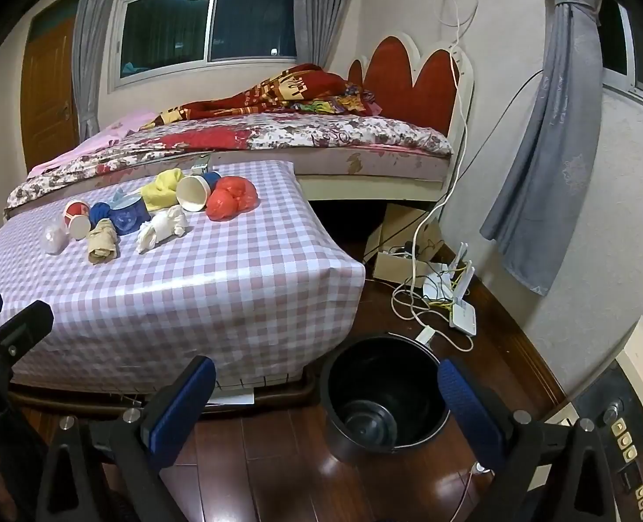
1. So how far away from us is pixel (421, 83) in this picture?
1044 millimetres
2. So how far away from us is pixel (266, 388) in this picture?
541 millimetres
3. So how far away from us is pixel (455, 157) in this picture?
979 millimetres
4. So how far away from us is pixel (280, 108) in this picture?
1447 millimetres
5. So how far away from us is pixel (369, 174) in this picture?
938 millimetres
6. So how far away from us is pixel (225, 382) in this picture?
451 millimetres
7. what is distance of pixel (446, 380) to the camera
95 millimetres
